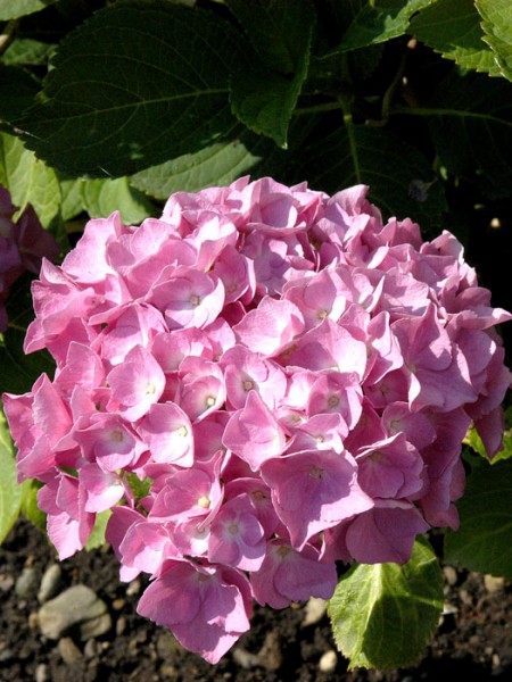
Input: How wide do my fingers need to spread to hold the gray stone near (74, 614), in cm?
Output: About 3.1 centimeters across.
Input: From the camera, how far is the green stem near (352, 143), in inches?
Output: The depth is 20.8 inches.
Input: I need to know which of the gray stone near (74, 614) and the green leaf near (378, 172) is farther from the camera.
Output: That's the gray stone.
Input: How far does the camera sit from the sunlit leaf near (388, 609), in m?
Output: I'd say 0.506 meters.
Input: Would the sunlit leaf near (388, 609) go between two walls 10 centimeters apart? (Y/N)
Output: Y
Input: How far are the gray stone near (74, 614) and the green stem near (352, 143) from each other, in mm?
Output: My estimate is 256 millimeters.
